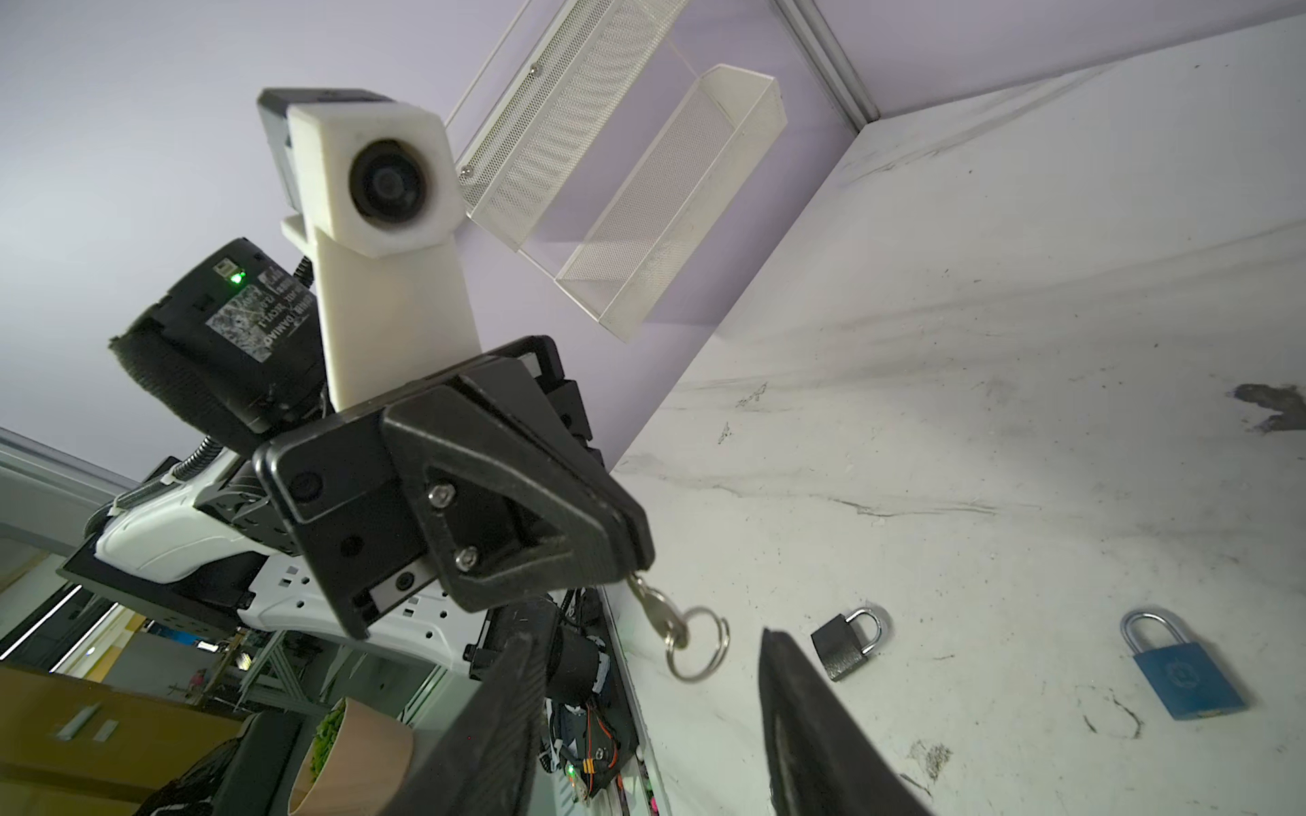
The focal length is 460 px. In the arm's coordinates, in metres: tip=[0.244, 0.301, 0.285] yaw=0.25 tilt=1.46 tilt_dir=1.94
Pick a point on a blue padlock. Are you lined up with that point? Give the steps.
Blue padlock: at (1167, 679)
Spot straight below the gripper: below the picture
Error right in the picture ≈ 0.079 m
Error up in the picture ≈ 0.048 m
Picture right, in the arm's axes = (cos(yaw), sin(yaw)) = (cos(0.25), sin(0.25)) = (0.969, 0.247)
Picture up, in the arm's axes = (-sin(yaw), cos(yaw)) = (-0.247, 0.969)
Move = error right × picture right + error up × picture up = 0.079 × (0.969, 0.247) + 0.048 × (-0.247, 0.969) = (0.065, 0.066) m
Goal = tip + move = (0.244, 0.301) + (0.065, 0.066) = (0.309, 0.367) m
Length of the move = √(0.065² + 0.066²) = 0.093 m
Lined up (within 0.02 m)? 0.093 ≥ 0.02, so no
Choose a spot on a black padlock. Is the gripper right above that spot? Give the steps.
Black padlock: at (845, 642)
Spot straight below the gripper: below the picture
Error right in the picture ≈ -0.058 m
Error up in the picture ≈ 0.115 m
Picture right, in the arm's axes = (cos(yaw), sin(yaw)) = (cos(0.25), sin(0.25)) = (0.969, 0.247)
Picture up, in the arm's axes = (-sin(yaw), cos(yaw)) = (-0.247, 0.969)
Move = error right × picture right + error up × picture up = -0.058 × (0.969, 0.247) + 0.115 × (-0.247, 0.969) = (-0.085, 0.097) m
Goal = tip + move = (0.244, 0.301) + (-0.085, 0.097) = (0.159, 0.398) m
Length of the move = √((-0.085)² + 0.097²) = 0.129 m
Lined up (within 0.02 m)? 0.129 ≥ 0.02, so no
